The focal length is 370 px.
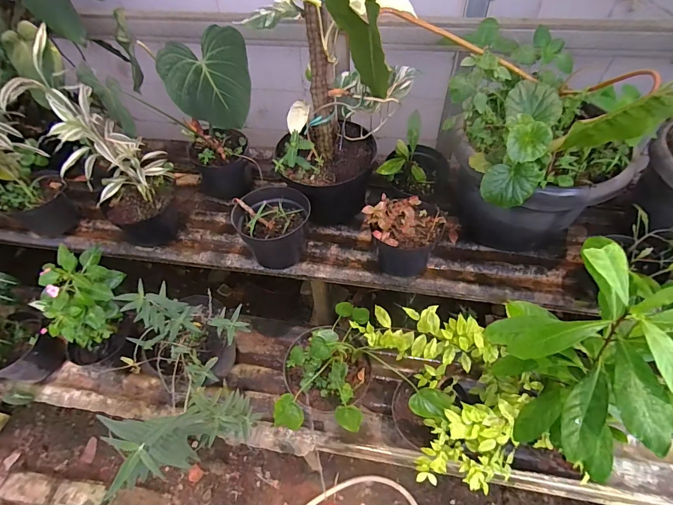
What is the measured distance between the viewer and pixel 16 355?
3.396 ft

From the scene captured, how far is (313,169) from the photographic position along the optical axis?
969mm

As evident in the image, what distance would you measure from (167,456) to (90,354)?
679 mm

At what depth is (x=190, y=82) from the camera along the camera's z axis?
839 mm

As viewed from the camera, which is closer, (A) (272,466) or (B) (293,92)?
(A) (272,466)

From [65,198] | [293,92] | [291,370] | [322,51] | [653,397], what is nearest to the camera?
[653,397]

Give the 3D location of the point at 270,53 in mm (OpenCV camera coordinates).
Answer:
(-296, -889, 1666)

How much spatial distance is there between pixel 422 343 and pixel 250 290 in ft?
4.135

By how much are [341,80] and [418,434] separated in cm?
91.7

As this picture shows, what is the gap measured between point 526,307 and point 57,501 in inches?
65.19

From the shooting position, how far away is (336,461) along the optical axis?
4.547 ft

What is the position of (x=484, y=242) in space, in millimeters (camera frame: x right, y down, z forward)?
(398, -26, 1001)

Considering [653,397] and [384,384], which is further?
[384,384]

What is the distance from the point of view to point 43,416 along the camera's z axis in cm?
156.6

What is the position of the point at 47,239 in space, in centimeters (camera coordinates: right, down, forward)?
(-84.9, -3.9, 109.3)

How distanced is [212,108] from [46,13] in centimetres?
64.7

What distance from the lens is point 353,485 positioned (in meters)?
1.305

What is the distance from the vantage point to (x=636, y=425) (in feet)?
1.498

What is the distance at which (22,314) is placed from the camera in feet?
3.678

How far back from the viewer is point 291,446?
3.262 ft

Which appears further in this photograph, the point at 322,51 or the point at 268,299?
the point at 268,299

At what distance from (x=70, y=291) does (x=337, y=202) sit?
712 millimetres

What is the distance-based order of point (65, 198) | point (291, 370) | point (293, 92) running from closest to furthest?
point (291, 370) < point (65, 198) < point (293, 92)
